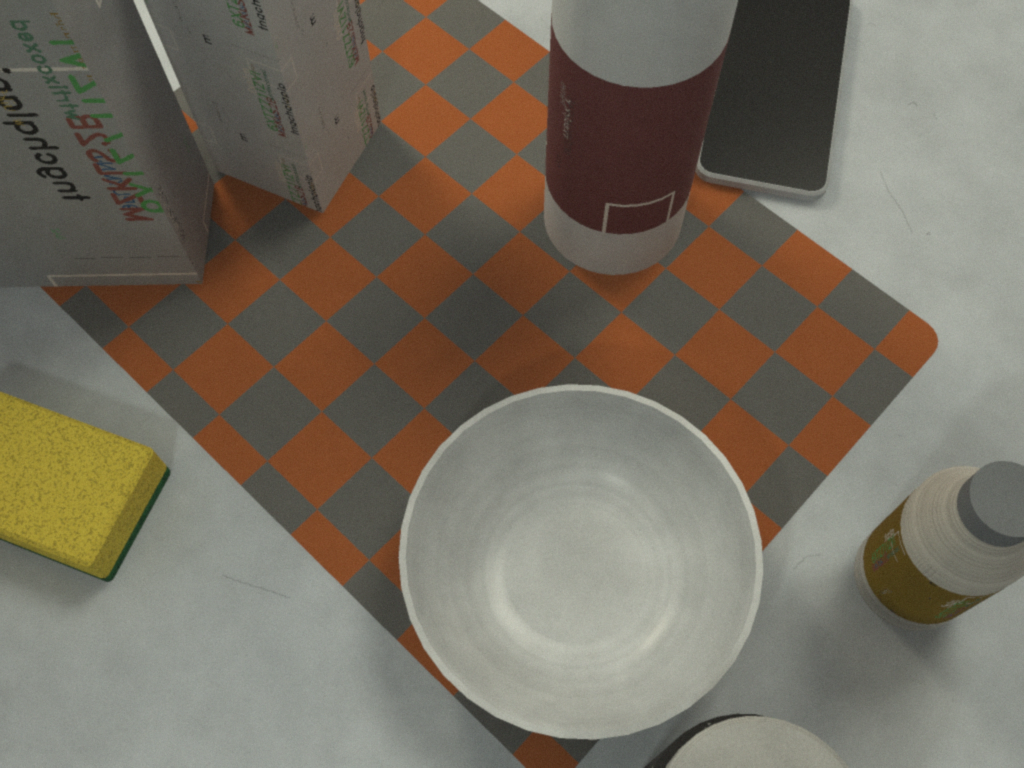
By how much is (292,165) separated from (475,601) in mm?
244

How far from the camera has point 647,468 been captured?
0.510 metres

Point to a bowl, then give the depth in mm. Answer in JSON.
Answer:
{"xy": [581, 561], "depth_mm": 504}

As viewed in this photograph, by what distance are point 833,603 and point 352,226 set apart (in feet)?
1.037

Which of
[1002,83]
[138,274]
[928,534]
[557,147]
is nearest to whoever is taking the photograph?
[928,534]

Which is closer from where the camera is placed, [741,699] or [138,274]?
[741,699]

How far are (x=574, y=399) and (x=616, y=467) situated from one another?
4.1cm

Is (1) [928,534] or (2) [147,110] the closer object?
(1) [928,534]

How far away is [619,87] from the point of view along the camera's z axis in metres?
0.440

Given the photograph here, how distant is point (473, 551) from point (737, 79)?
317 mm

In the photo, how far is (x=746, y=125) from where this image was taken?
0.604m

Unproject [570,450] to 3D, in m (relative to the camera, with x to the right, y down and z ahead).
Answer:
(0.028, 0.032, 0.515)

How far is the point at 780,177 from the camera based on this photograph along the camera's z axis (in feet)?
1.934

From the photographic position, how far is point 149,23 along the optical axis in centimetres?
65.0

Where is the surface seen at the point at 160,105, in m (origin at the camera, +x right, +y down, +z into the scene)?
(-0.167, -0.132, 0.507)

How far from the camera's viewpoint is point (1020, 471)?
405 millimetres

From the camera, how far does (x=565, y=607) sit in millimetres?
495

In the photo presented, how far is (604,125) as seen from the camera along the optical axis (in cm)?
46.4
